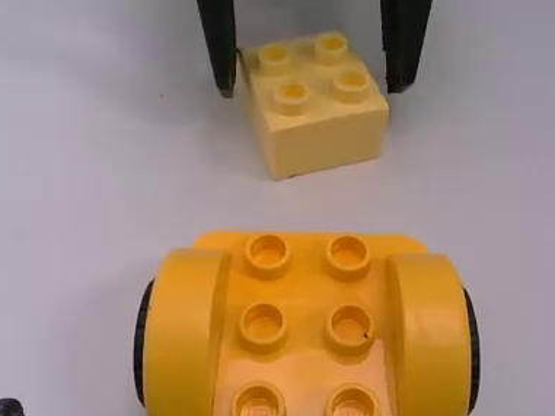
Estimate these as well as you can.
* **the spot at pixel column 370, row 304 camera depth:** 4 inches
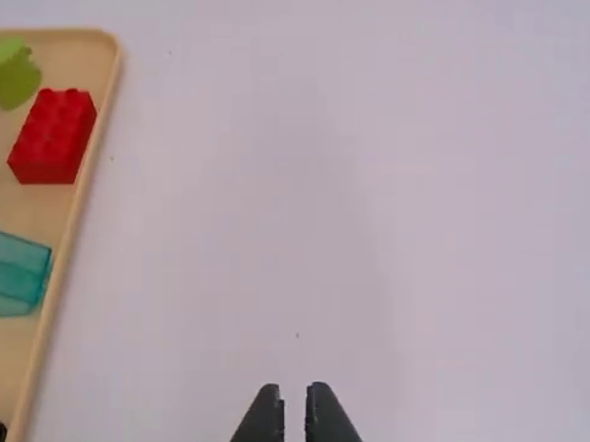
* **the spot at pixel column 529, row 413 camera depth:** 8 inches
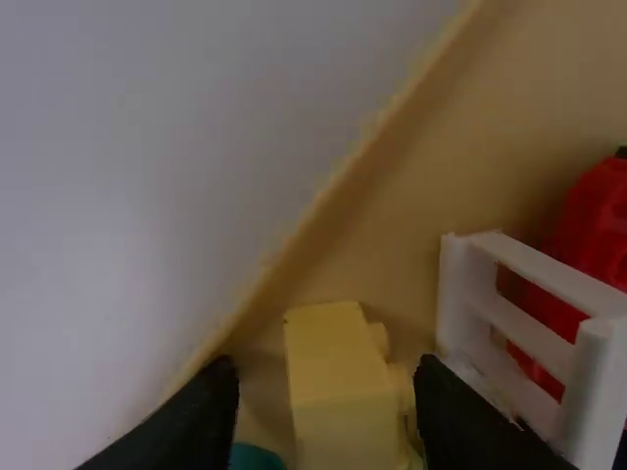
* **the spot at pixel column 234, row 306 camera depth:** 3 inches
